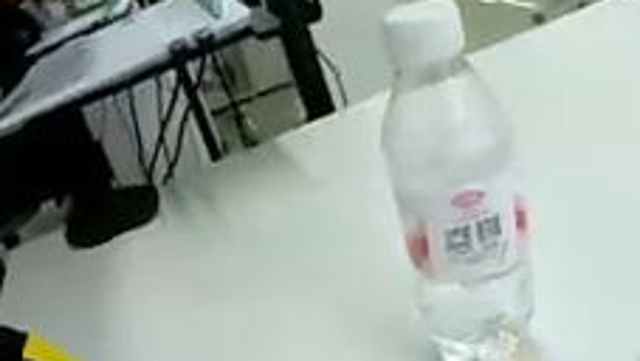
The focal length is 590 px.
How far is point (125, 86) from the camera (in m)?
0.505
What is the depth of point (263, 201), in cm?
50.9
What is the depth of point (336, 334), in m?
0.327
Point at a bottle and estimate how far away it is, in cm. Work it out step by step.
Location: (446, 136)
Edges: (398, 206), (517, 179)
Size in pixels = √((517 − 398)² + (206 − 179)²) = 122 px
Real size ≈ 5.0 cm
Distance = focal length × real size / size in pixels = 590 × 5.0 / 122 = 24.2 cm
